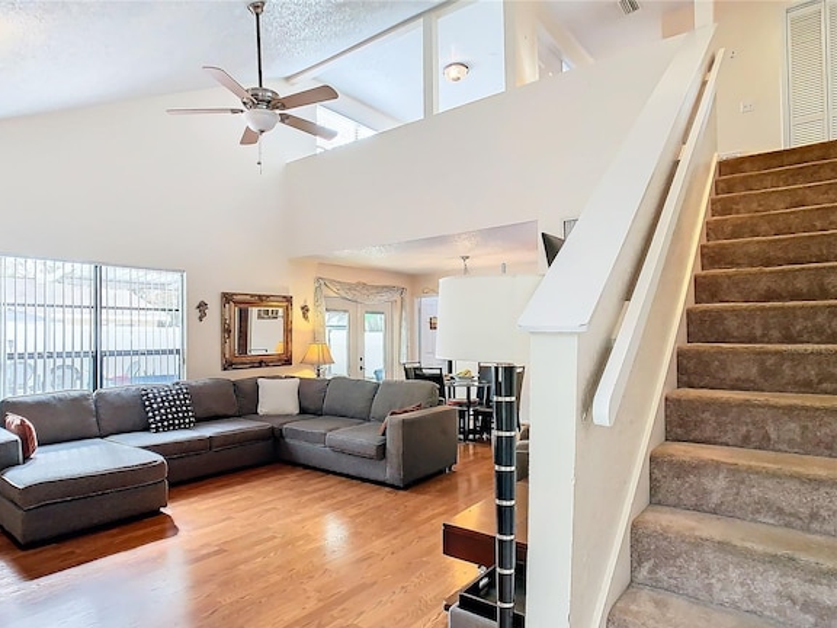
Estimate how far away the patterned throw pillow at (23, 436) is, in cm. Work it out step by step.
Opposite edges: (6, 413), (32, 456)
True size ≈ 37.8 cm
Size in the image = sqrt((32 - 6)^2 + (456 - 413)^2) = 50 px
Focal length ≈ 510 px
Depth = focal length * true size / size in the image = 510 * 37.8 / 50 = 385.6 cm
